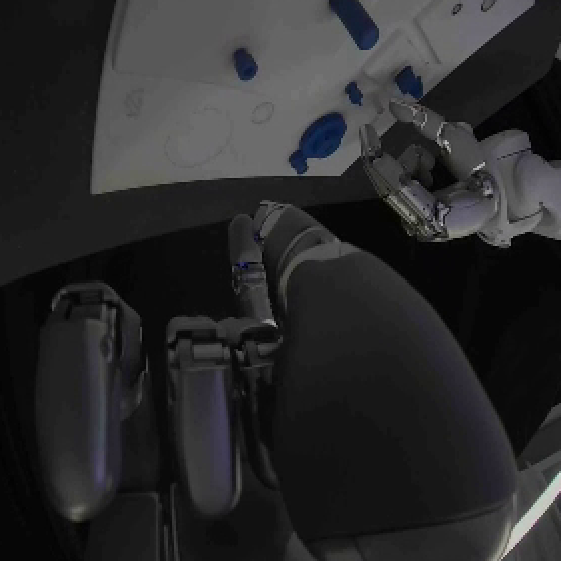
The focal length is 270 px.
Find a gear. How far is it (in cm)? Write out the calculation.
Location: (321, 141)
Endpoints: (291, 162), (344, 122)
Size in pixels = sqrt((344 - 291)^2 + (162 - 122)^2) = 66 px
Real size: about 7.5 cm
Distance from the camera = focal length * real size / size in pixels = 270 * 7.5 / 66 = 30.7 cm
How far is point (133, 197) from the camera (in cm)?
22.7
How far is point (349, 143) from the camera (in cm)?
37.8
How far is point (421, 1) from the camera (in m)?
0.174
